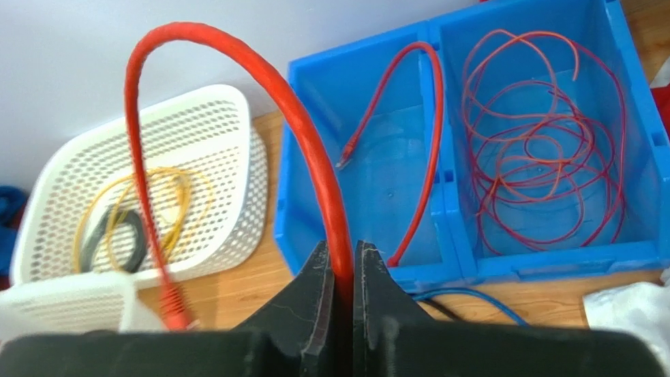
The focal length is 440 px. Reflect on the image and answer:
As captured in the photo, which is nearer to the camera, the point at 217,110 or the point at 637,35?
the point at 637,35

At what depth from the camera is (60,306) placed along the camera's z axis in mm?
519

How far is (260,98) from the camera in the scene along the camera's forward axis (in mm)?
596

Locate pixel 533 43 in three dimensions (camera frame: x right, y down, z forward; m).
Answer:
(0.192, -0.140, 0.424)

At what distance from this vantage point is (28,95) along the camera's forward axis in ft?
1.861

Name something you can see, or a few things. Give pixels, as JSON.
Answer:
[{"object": "red cable", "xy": [227, 46]}]

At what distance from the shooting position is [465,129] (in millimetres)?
438

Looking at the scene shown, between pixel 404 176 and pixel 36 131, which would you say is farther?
pixel 36 131

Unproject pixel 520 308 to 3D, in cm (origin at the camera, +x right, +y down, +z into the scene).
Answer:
(16.4, 10.6, 38.0)

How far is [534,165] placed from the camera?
16.85 inches

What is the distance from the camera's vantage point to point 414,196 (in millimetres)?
470

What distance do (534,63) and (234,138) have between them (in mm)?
385

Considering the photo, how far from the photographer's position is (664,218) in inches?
11.49

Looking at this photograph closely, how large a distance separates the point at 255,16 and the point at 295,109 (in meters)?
0.411

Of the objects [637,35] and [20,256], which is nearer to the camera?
[637,35]

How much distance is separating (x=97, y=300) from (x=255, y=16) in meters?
0.363

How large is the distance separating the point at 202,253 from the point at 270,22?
10.30 inches

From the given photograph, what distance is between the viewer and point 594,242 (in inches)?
14.74
